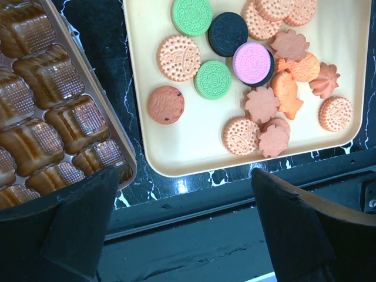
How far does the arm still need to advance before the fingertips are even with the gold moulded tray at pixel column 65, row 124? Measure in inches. 2.3 in ahead.
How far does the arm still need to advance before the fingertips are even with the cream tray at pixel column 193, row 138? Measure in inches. 4.1 in ahead.
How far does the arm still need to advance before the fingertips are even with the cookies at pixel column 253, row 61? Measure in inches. 6.1 in ahead.
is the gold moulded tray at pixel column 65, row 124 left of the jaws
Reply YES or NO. YES
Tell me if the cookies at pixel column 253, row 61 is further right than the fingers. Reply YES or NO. YES
